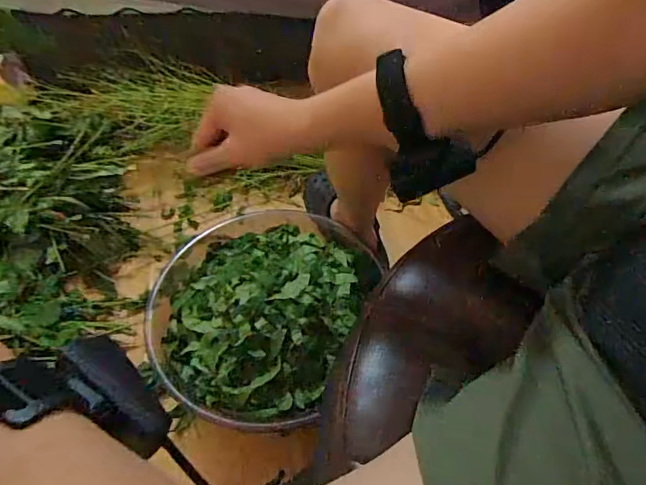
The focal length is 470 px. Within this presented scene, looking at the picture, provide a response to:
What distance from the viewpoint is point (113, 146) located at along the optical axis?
1019 millimetres

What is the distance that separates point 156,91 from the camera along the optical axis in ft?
3.507

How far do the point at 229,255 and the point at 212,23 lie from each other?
620 millimetres

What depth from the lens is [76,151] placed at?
3.253 ft

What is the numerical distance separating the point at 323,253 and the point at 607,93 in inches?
20.44

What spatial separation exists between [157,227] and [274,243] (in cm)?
32.1

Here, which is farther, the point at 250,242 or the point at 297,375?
the point at 250,242

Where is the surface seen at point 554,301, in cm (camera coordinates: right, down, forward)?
(17.1, 4.4, 33.1)

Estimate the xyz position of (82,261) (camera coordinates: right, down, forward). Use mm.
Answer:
(-423, 34, 912)

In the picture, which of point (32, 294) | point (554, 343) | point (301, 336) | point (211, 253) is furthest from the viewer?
point (32, 294)

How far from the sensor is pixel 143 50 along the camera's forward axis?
1087 mm

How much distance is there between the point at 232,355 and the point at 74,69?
748mm

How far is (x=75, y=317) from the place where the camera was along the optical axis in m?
0.856

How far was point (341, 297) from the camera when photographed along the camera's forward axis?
70.2 cm

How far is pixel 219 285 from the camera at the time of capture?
732mm

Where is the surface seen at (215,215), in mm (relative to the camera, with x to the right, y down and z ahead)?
(-214, -55, 1009)

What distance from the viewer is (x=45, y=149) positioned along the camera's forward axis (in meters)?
0.975

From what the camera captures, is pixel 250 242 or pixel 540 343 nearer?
pixel 540 343

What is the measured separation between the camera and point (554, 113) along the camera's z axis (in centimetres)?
32.0

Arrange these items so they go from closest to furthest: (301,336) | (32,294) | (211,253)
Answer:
(301,336)
(211,253)
(32,294)

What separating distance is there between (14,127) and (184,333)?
1.944 feet

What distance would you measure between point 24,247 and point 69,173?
0.146 metres

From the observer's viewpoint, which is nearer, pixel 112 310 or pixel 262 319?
pixel 262 319
